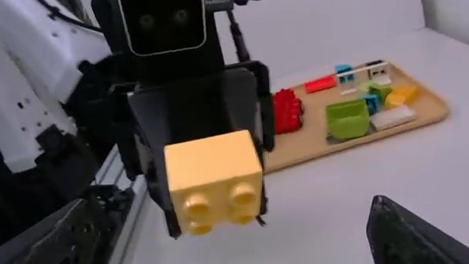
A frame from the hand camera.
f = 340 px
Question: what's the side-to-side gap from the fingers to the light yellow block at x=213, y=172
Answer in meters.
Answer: Roughly 0.006 m left for the light yellow block at x=213, y=172.

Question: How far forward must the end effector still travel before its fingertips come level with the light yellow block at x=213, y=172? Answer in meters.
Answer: The light yellow block at x=213, y=172: 0.022 m.

